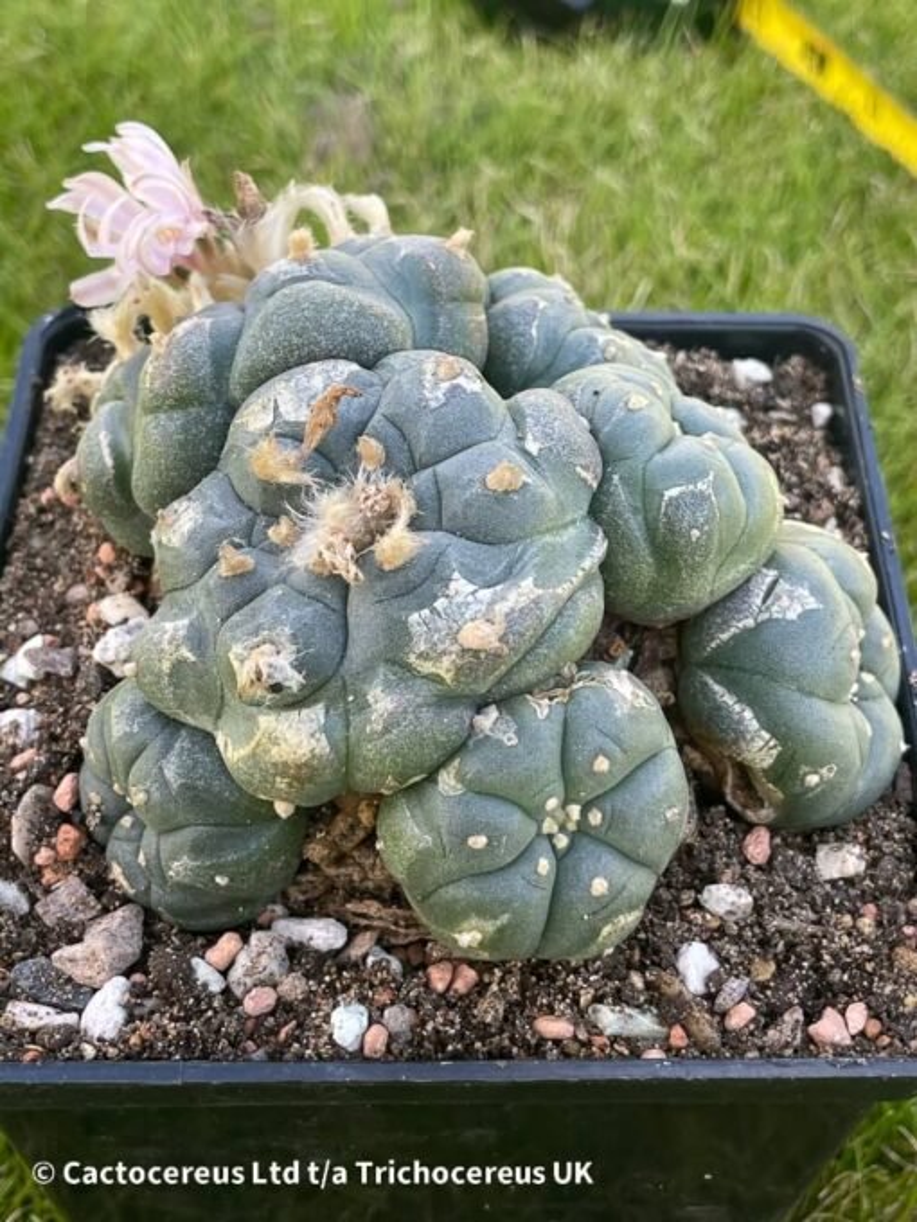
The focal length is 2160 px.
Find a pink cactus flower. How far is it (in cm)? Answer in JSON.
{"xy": [133, 214], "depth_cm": 29.1}
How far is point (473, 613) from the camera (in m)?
0.24
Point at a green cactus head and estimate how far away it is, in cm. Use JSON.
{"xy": [256, 347], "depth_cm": 26.3}
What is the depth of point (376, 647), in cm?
24.6
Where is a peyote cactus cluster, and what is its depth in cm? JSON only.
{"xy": [450, 604], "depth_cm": 24.4}
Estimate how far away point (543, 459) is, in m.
0.25
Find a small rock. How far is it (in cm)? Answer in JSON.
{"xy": [105, 947], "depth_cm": 28.0}
